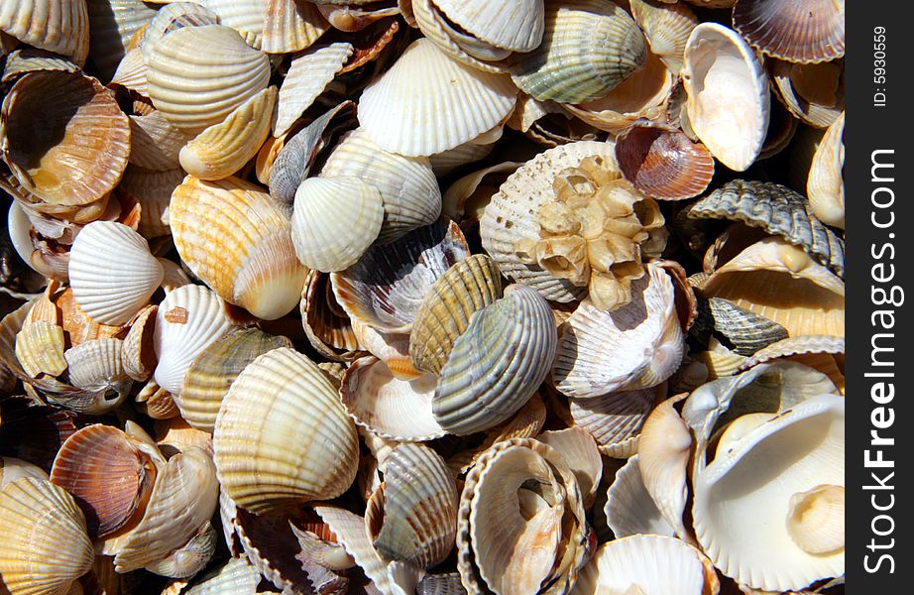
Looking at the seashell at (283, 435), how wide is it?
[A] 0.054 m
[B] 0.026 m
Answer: B
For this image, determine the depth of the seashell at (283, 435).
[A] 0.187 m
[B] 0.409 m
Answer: A
